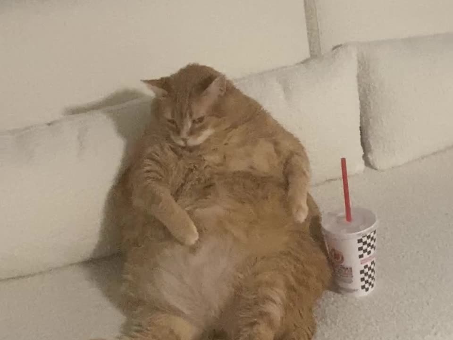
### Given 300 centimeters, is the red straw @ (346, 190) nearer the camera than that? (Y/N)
Y

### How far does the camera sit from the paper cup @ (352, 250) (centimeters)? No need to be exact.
164 centimeters

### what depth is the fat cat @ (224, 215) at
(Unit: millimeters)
1690 millimeters

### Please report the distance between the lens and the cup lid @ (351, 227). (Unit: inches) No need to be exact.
65 inches

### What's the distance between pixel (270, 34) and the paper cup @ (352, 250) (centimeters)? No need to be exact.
58 centimeters

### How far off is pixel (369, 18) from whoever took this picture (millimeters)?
2112 millimeters

